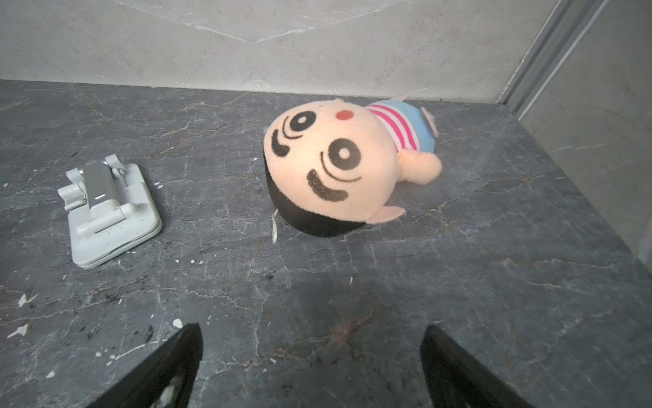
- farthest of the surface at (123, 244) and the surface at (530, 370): surface at (123, 244)
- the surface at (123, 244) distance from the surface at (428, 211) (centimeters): 28
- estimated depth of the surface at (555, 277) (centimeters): 19
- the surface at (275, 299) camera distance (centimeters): 18
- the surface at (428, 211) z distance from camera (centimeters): 23
